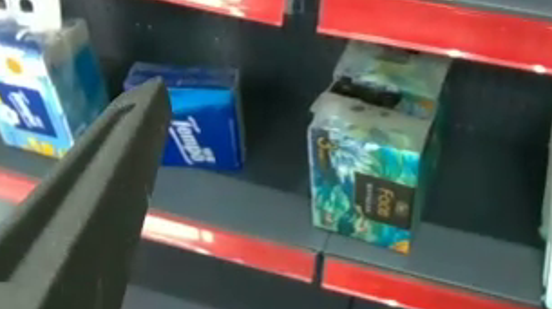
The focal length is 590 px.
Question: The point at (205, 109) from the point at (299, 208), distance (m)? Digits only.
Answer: 0.186

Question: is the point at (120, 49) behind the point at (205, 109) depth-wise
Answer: Yes.

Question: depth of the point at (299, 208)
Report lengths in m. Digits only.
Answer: 0.836

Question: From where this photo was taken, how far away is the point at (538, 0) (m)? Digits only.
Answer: 0.450

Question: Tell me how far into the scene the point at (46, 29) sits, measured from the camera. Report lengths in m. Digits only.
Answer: 0.830

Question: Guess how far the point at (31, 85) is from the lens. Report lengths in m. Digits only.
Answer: 0.832

